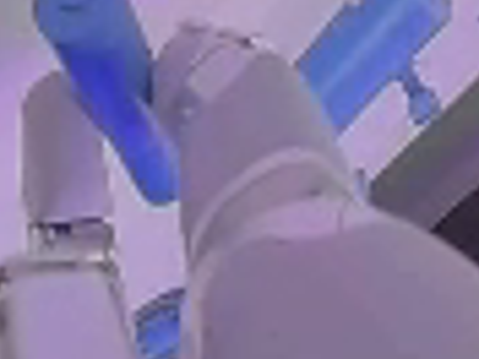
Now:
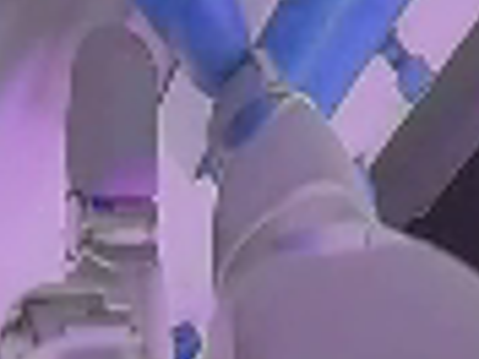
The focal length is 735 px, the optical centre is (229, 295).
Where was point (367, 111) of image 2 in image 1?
[377, 131]
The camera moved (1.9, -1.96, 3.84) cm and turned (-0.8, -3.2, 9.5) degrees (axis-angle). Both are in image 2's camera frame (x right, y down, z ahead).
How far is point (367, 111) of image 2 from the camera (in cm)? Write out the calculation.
Same point in image 1: (377, 131)
Lens distortion: too large to triangulate
Depth by eye ≈ 29.5 cm
